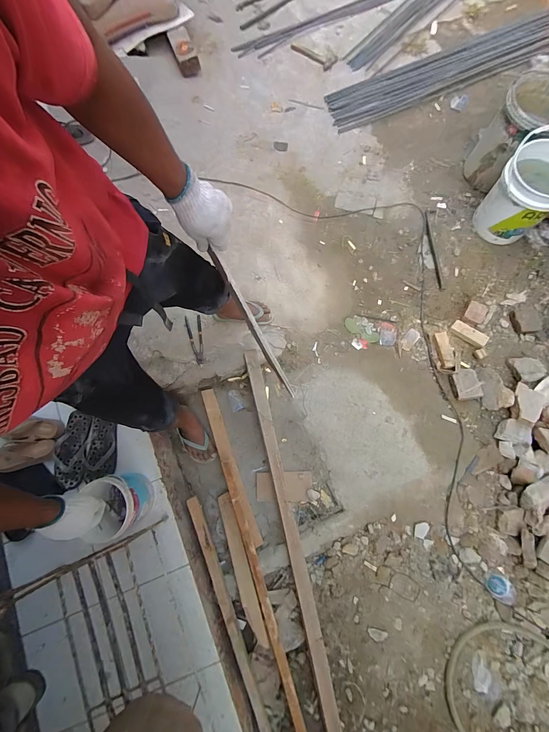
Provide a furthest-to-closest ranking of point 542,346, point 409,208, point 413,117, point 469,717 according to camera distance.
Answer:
point 413,117
point 409,208
point 542,346
point 469,717

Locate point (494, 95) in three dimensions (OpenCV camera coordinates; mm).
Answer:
(1337, -1647, 1881)

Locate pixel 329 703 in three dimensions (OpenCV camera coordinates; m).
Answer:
(0.205, 1.256, 1.150)

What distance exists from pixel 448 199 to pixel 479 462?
140.8 cm

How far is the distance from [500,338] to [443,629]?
4.226ft

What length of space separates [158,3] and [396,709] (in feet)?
12.205

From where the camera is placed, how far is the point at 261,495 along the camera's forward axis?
1307 mm

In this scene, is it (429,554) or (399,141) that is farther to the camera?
(399,141)

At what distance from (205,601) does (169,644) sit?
15.1cm

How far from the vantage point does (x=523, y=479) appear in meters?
1.261

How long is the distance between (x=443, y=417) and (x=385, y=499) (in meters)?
0.456

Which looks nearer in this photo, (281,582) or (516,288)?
(281,582)

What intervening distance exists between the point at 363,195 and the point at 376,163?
245mm

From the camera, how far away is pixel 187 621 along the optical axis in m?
1.026

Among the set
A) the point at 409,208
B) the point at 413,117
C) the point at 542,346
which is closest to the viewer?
the point at 542,346

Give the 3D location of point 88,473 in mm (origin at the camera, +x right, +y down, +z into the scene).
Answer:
(-669, 386, 1112)

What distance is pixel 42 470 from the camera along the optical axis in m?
1.116

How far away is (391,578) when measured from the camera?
4.058 feet

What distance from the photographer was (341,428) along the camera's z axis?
54.02 inches

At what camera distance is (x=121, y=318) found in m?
0.589

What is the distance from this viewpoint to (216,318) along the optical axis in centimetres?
139.8

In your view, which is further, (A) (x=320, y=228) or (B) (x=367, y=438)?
(A) (x=320, y=228)

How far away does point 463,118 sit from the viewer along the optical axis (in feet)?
6.258
